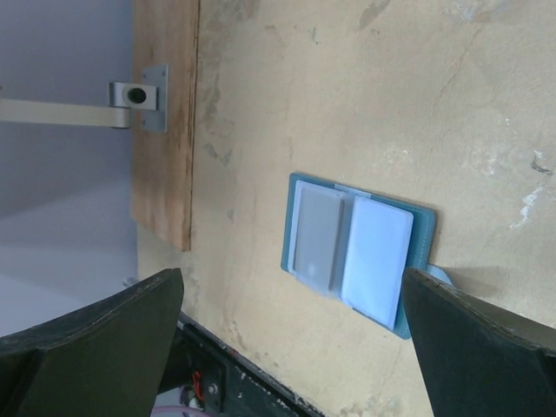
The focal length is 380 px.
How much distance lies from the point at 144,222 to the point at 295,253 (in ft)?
1.296

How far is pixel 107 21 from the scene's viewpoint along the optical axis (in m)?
0.695

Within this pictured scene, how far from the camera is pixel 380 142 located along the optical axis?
0.988 ft

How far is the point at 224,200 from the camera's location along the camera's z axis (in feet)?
1.608

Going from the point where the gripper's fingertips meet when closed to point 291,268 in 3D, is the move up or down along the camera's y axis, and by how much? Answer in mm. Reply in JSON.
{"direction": "down", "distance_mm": 32}

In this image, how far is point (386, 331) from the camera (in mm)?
309

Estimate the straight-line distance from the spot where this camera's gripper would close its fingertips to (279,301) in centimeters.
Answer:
28.1

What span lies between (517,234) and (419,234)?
64mm

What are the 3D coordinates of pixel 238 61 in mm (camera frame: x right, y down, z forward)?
(-46, -172, 445)

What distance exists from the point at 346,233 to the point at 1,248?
635 mm

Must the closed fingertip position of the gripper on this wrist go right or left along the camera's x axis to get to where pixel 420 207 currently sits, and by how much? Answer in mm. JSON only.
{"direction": "right", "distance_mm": 100}

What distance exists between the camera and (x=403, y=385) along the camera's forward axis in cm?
30.0

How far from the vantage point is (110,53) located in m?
0.707

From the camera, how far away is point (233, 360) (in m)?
0.502

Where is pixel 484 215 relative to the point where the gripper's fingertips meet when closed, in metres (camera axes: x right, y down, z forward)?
(0.132, -0.023, 0.094)

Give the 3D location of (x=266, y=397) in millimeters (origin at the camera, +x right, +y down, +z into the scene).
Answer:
(-14, 224, 444)

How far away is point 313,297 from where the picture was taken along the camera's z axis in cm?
37.5

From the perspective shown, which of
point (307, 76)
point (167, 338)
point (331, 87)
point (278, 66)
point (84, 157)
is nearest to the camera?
point (167, 338)

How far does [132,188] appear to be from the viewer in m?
0.713

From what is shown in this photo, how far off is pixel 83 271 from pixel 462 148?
2.406 feet

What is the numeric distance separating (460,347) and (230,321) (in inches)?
17.28

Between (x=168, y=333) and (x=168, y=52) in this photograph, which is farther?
(x=168, y=52)

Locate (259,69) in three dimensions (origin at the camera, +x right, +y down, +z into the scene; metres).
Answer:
(-0.020, -0.152, 0.417)

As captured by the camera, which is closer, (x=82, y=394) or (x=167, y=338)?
(x=82, y=394)

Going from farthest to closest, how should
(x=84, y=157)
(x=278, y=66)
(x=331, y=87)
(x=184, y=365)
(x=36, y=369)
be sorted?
1. (x=84, y=157)
2. (x=184, y=365)
3. (x=278, y=66)
4. (x=331, y=87)
5. (x=36, y=369)

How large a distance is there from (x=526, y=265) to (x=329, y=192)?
0.524 ft

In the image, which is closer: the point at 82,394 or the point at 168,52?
the point at 82,394
